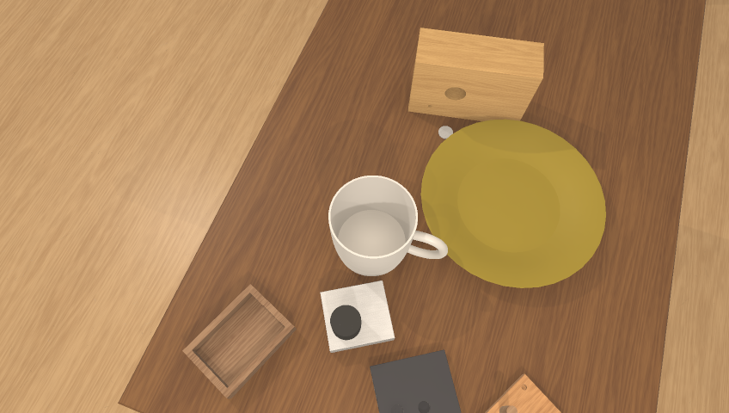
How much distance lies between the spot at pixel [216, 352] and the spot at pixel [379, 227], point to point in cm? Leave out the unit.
23.0

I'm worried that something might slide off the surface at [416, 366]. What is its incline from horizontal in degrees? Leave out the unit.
0

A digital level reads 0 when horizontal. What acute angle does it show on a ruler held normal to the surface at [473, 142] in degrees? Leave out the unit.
66

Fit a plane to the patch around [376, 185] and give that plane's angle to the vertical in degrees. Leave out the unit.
1

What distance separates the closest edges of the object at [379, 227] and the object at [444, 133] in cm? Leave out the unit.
12.8

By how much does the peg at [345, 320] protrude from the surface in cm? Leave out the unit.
2.8

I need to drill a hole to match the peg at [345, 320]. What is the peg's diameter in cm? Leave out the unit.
3.2

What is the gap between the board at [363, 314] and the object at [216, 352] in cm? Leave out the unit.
3.3

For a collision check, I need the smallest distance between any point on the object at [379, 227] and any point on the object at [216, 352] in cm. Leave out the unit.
8.8

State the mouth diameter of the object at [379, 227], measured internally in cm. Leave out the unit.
8.8

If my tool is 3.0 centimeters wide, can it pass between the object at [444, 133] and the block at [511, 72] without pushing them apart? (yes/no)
no

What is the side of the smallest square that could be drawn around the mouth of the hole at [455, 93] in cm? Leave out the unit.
2.6

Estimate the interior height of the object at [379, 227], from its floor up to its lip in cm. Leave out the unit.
8.2

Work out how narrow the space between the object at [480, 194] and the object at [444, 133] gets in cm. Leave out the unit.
2.0

